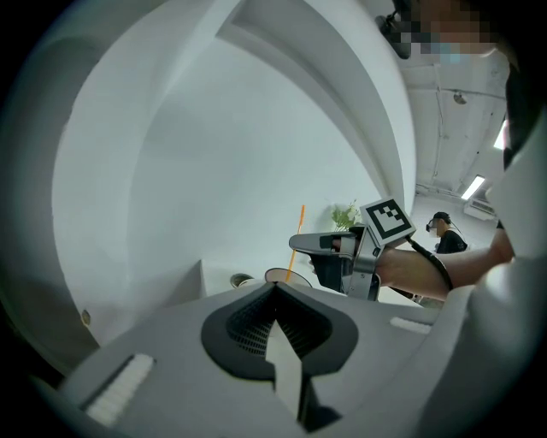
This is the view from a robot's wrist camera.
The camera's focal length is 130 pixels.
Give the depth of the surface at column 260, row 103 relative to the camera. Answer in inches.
about 10.5 in

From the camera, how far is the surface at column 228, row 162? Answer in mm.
about 276 mm

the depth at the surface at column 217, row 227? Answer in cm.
about 30.3 cm

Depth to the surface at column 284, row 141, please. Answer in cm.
about 33.5 cm

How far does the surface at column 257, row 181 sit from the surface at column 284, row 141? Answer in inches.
about 5.6 in

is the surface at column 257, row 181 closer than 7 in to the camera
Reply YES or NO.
NO

